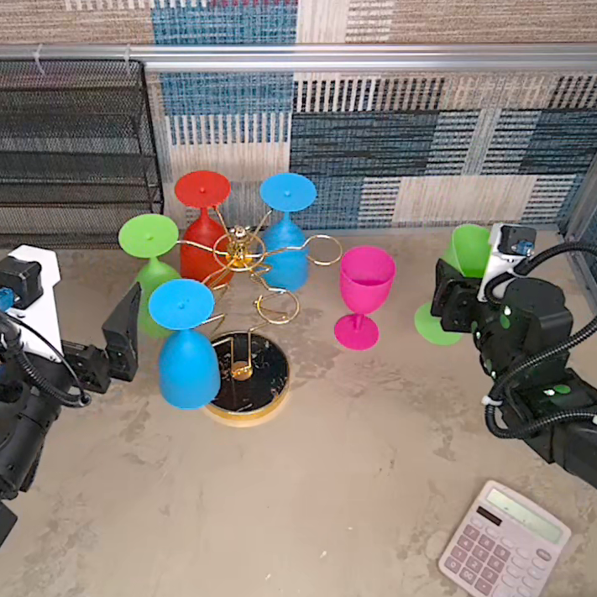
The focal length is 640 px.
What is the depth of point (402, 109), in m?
1.070
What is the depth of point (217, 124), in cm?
108.9
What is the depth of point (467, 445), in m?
0.954
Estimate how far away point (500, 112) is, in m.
1.077
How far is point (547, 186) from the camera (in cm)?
119.6
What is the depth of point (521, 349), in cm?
64.8
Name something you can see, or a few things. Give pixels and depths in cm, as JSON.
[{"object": "magenta plastic wine glass", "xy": [366, 274], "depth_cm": 95.6}, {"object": "pink calculator", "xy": [502, 532], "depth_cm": 84.5}, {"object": "red plastic wine glass", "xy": [203, 252], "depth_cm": 79.7}]
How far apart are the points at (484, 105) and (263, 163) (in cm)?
38.5
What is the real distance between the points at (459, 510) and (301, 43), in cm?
71.9
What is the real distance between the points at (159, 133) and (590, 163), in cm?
77.5
